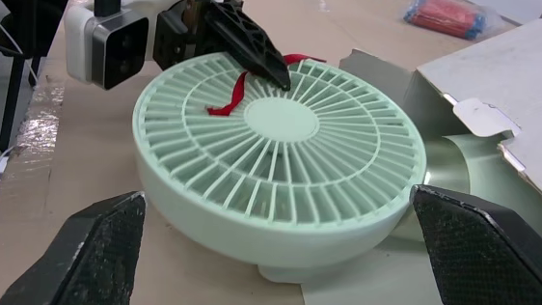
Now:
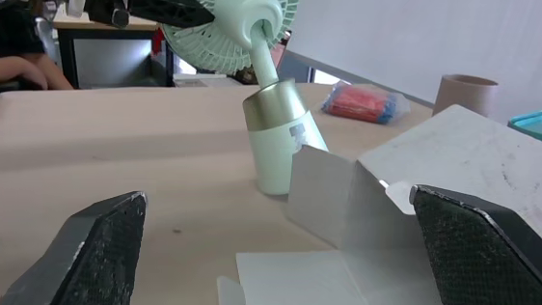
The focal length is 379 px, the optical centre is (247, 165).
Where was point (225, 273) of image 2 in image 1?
hidden
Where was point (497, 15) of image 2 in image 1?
out of view
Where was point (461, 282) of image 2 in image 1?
on the gripper
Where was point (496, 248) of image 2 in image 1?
on the gripper
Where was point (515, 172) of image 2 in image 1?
out of view
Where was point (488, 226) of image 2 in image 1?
on the gripper
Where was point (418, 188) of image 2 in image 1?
on the gripper
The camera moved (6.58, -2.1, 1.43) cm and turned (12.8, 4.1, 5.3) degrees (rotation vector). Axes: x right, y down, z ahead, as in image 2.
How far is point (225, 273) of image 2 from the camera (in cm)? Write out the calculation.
Match in image 1: hidden, so can't triangulate
Estimated depth ≈ 28.5 cm
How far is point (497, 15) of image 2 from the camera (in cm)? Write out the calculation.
Match in image 1: out of view, so can't triangulate
Estimated depth ≈ 71.9 cm
